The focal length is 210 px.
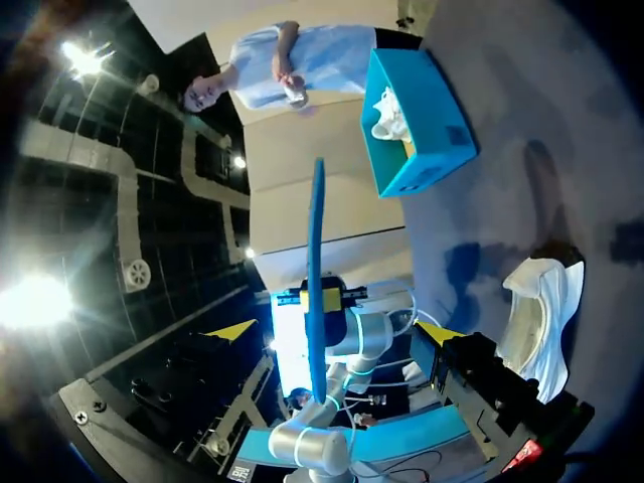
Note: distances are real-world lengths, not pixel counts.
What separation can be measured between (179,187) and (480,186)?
431.0cm

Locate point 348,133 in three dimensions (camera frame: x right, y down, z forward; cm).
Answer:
(12.5, -116.8, 194.0)

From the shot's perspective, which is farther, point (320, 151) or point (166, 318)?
point (166, 318)

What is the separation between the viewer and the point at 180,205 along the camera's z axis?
10.152 feet

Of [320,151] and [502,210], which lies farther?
[320,151]

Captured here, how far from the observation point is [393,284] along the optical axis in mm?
2094

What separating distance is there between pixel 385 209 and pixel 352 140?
0.802 meters

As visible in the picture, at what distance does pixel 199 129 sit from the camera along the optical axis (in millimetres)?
3324

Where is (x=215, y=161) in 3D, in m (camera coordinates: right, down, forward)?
(-2.738, -1.956, 3.964)

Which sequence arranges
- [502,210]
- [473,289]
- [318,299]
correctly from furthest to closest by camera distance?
[473,289], [502,210], [318,299]

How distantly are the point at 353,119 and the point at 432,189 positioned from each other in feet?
5.880

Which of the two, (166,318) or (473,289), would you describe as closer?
(473,289)

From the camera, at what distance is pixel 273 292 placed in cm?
208.1

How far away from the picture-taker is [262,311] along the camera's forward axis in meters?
4.636

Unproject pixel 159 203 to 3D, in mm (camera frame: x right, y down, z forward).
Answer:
(-3005, -744, 2609)

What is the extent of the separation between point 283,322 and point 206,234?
3037 millimetres

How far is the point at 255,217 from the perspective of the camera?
6.426ft

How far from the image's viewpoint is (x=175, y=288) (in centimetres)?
286.5

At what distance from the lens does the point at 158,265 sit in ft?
8.449

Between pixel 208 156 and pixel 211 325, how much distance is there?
360.5 cm

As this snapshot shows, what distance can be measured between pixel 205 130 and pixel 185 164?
41.90 inches

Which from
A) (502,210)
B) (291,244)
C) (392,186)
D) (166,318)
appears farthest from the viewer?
(166,318)

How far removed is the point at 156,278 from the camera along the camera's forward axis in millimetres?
2500
